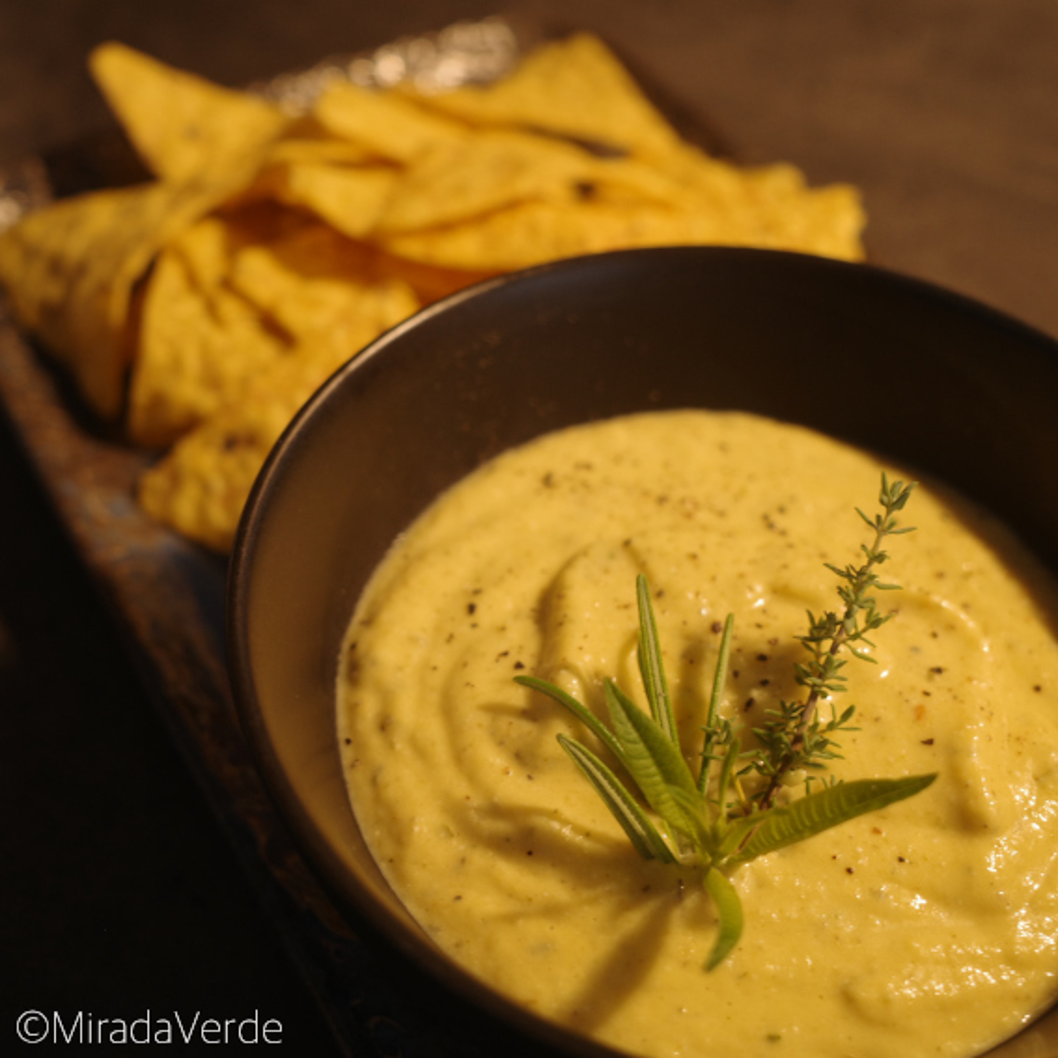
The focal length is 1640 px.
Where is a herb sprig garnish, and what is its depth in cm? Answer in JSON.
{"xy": [724, 765], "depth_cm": 18.9}
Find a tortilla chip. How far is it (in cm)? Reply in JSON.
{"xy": [566, 99], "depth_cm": 32.2}
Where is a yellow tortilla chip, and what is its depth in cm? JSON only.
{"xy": [635, 228], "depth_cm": 28.1}
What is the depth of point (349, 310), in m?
0.272
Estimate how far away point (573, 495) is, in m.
0.232
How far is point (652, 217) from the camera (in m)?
0.284
